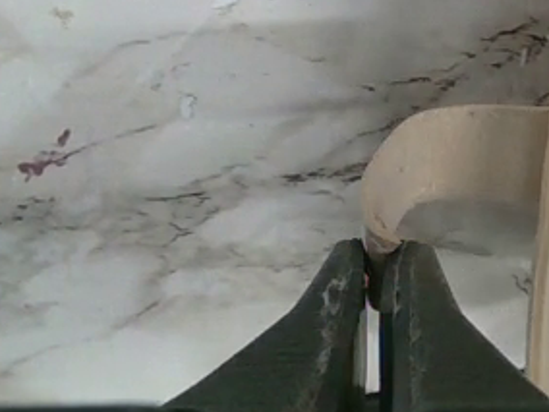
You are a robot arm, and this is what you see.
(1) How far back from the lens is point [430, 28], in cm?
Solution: 20.2
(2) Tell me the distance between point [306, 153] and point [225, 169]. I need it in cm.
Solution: 2.0
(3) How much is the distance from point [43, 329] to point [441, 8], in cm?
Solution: 12.4
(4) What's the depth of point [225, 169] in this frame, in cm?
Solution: 20.8
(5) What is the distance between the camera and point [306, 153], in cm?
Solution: 21.0
